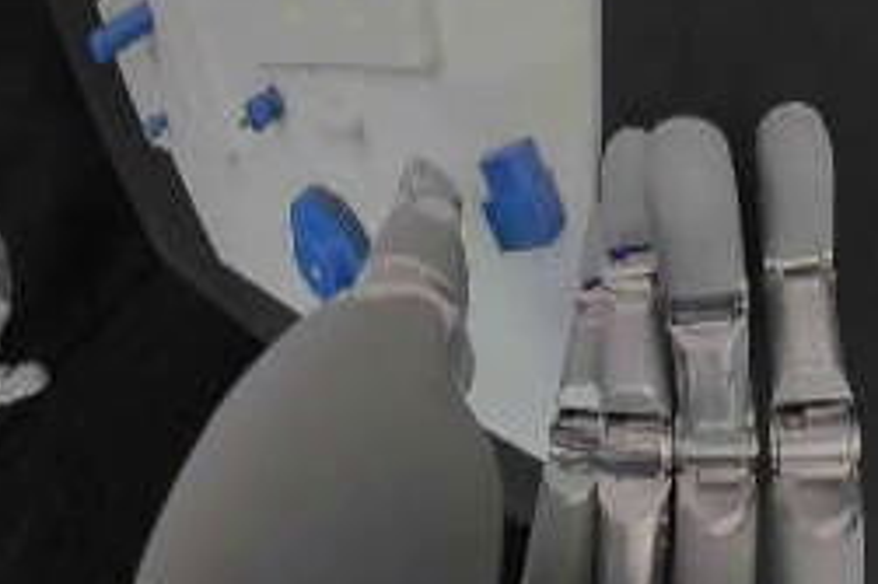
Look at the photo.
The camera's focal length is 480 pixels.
[request] Looking at the picture, what's the actual width of the small blue block? Report lengths in centimeters. Round it.
[reply] 2 cm
[request] what depth is the small blue block at
Options: 14 cm | 22 cm | 9 cm
[reply] 14 cm
